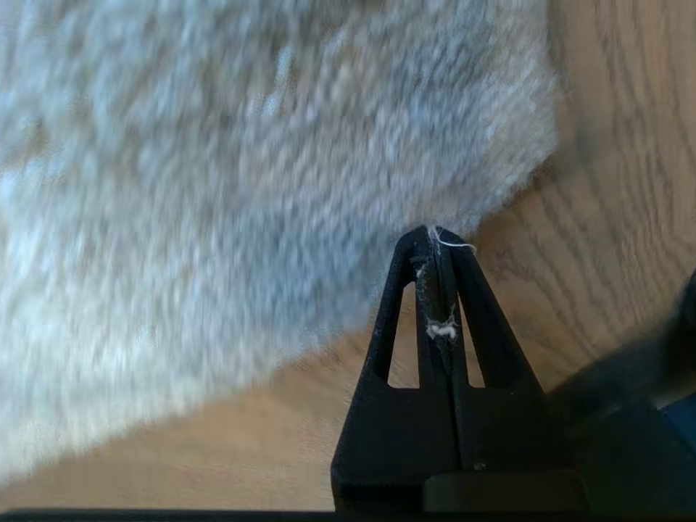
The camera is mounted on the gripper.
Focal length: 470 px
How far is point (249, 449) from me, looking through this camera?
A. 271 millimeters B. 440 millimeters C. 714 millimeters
A.
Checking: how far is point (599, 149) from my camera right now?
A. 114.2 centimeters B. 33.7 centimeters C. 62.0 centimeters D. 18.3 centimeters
D.
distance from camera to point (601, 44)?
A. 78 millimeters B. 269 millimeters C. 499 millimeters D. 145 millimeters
D.
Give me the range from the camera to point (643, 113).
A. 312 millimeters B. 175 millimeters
B.
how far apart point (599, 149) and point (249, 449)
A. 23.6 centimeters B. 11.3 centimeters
A.
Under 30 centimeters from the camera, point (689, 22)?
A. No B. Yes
B.
